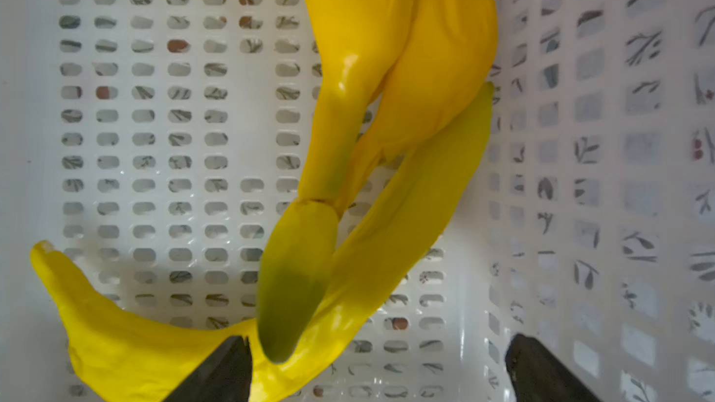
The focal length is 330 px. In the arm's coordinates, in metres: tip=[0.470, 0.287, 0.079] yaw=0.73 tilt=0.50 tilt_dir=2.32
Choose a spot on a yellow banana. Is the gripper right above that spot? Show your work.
Yellow banana: at (132, 355)
Going straight down, the gripper lands at: (384, 308)
Gap right in the picture ≈ -0.095 m
Gap up in the picture ≈ -0.015 m
Picture right, in the arm's axes = (cos(yaw), sin(yaw)) = (cos(0.73), sin(0.73)) = (0.745, 0.667)
Picture up, in the arm's axes = (-sin(yaw), cos(yaw)) = (-0.667, 0.745)
Move = gap right × picture right + gap up × picture up = -0.095 × (0.745, 0.667) + (-0.015) × (-0.667, 0.745) = (-0.061, -0.075) m
Goal = tip + move = (0.470, 0.287) + (-0.061, -0.075) = (0.409, 0.212) m
Distance to move = √((-0.061)² + (-0.075)²) = 0.097 m
Lined up (within 0.02 m)? 0.097 ≥ 0.02, so no
